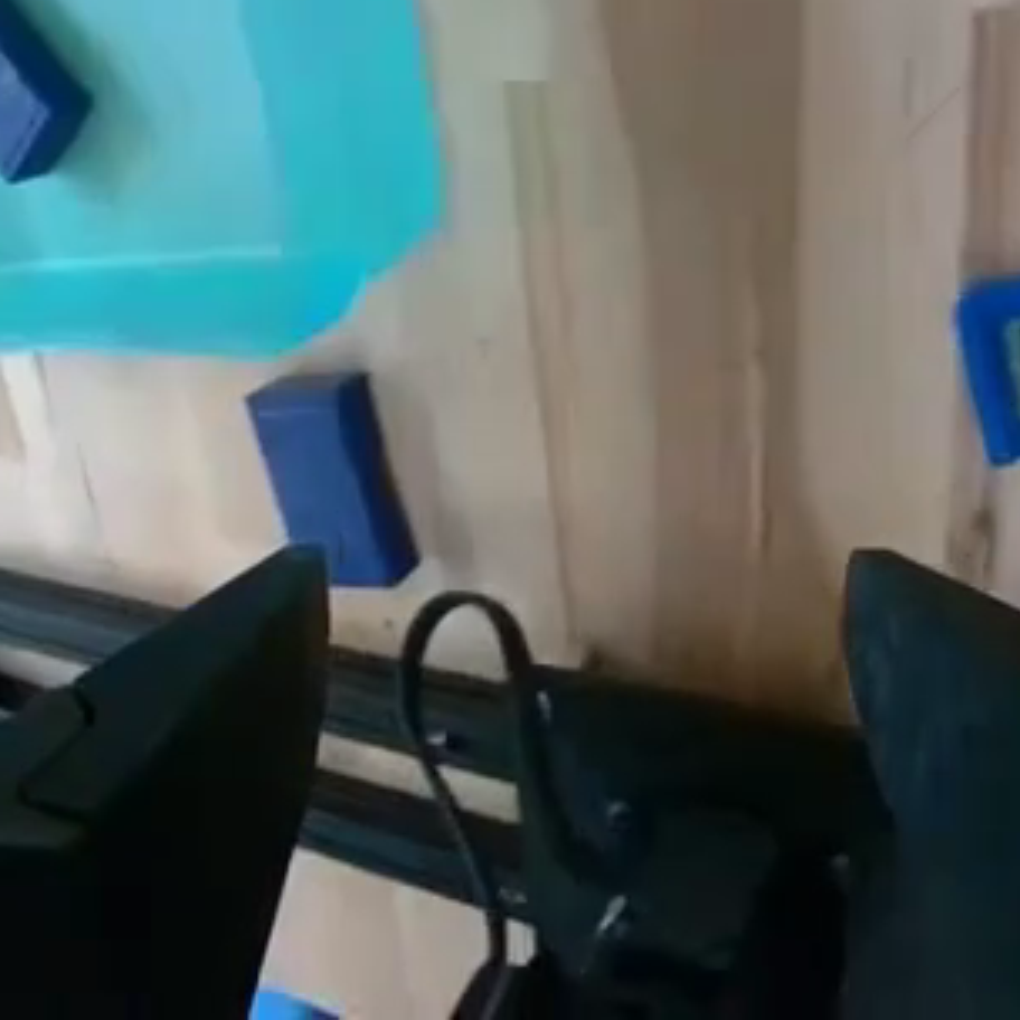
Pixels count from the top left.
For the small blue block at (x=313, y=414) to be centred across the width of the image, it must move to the right.
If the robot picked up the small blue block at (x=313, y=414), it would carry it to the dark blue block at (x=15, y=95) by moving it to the left in the frame.
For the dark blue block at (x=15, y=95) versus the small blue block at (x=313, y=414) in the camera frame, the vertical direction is up.
